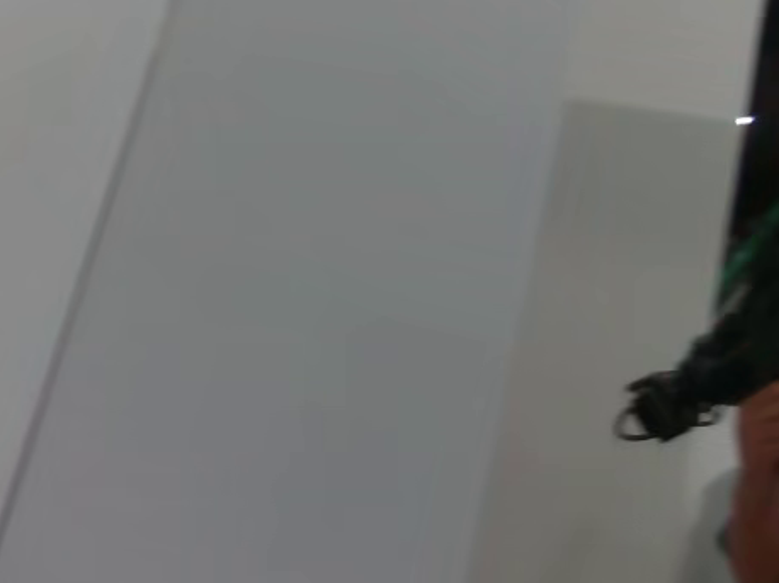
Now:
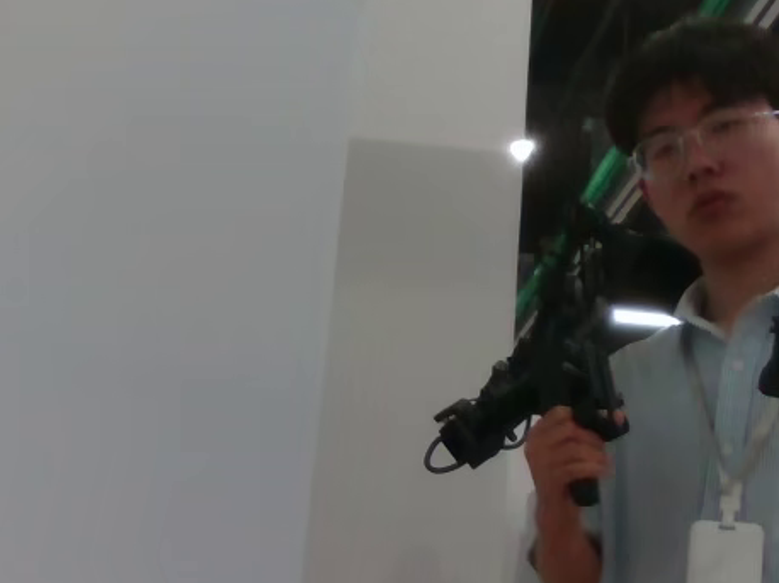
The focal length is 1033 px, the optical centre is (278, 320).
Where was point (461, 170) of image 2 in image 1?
[673, 136]
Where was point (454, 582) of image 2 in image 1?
[621, 558]
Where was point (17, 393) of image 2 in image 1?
[221, 314]
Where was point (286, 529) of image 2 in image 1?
[468, 472]
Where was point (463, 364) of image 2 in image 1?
[654, 338]
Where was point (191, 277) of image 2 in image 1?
[394, 217]
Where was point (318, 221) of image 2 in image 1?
[528, 171]
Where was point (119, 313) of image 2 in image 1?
[322, 247]
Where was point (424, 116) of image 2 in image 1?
[638, 76]
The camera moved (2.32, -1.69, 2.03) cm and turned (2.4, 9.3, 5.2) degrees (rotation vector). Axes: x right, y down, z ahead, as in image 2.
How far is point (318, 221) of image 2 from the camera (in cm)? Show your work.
Match in image 1: (528, 171)
Lens distortion: small
With the camera's turn undone = (528, 171) rotated by (-2.4, -9.3, -5.2) degrees = (343, 204)
Parallax in x = 343 - 318 = 25 px
Pixels from centre = 343 - 278 = 65 px
Depth = (focal length * move right - pixels from centre * move ahead) / parallax = (1033 * 2.32 - 65 * 2.03) / 25 = (2396.56 - 131.95) / 25 = 2264.61 / 25 = 90.6 cm
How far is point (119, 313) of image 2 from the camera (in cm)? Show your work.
Match in image 1: (322, 247)
Lens distortion: small
With the camera's turn undone = (322, 247) rotated by (-2.4, -9.3, -5.2) degrees = (149, 294)
Parallax in x = 149 - 119 = 30 px
Pixels from centre = 149 - 278 = -129 px
Depth = (focal length * move right - pixels from centre * move ahead) / parallax = (1033 * 2.32 - (-129) * 2.03) / 30 = (2396.56 - (-261.87)) / 30 = 2658.43 / 30 = 88.6 cm
